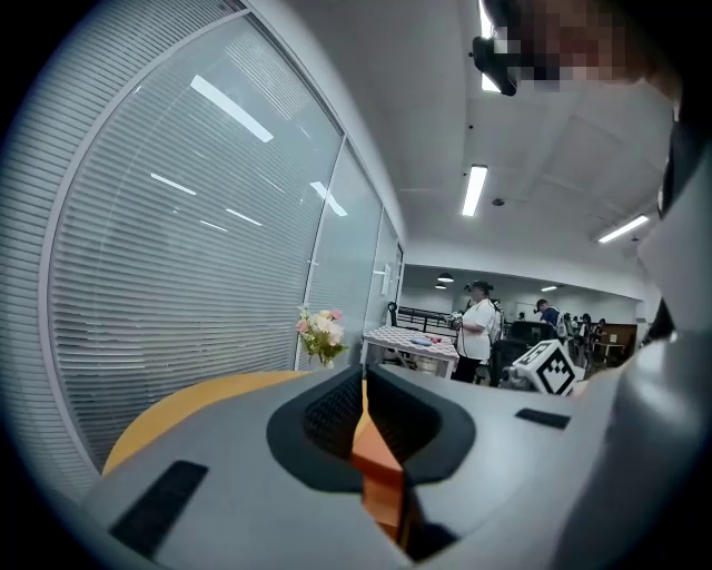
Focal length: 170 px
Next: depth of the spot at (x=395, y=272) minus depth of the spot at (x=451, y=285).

-1.57 metres

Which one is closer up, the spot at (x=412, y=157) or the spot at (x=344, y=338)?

the spot at (x=344, y=338)

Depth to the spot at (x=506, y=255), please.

3.11 metres

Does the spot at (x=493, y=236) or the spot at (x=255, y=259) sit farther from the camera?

the spot at (x=493, y=236)

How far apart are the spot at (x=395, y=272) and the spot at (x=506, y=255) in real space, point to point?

2.73 metres

